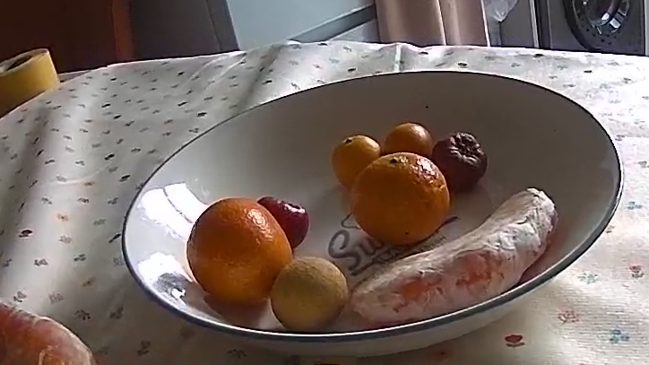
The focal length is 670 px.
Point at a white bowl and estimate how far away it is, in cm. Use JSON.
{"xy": [540, 140], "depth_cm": 29.2}
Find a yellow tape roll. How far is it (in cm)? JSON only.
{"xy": [17, 80], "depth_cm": 56.7}
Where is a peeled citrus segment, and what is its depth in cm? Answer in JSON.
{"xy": [2, 343], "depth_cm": 20.0}
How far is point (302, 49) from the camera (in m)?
0.510
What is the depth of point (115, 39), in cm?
106.4
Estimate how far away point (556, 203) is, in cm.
26.2
